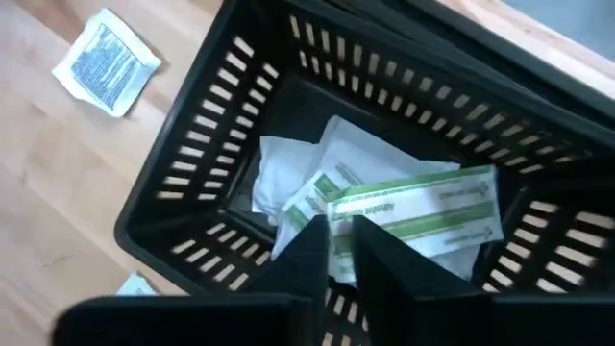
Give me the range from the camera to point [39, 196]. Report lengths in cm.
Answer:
~18.4 centimeters
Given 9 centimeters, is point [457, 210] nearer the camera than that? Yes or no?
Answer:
No
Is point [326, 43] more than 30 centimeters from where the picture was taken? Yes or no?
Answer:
No
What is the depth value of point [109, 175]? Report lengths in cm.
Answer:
~17.5 centimeters
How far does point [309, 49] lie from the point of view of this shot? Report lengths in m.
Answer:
~0.126 meters
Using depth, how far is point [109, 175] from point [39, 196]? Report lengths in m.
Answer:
~0.050 meters
